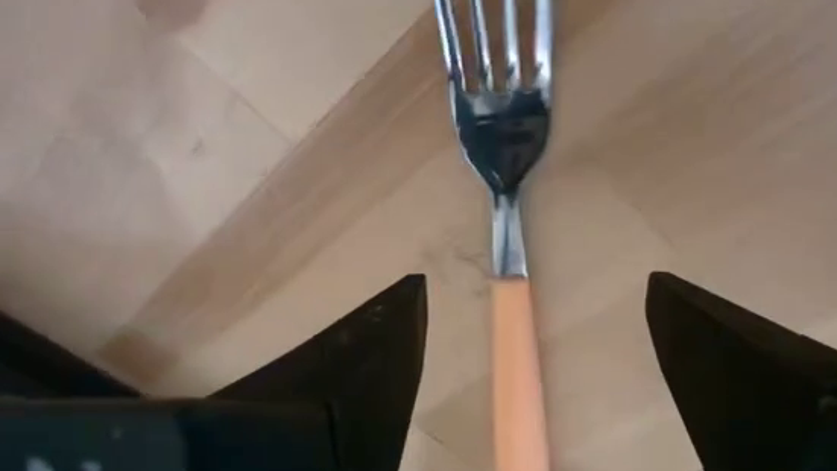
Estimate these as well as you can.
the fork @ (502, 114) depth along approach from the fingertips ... 2.6 cm.
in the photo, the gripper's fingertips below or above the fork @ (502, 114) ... Below.
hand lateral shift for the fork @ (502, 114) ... Left by 0.7 cm.
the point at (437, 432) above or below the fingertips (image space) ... Below.
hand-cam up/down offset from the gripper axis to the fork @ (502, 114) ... Up by 3.6 cm.
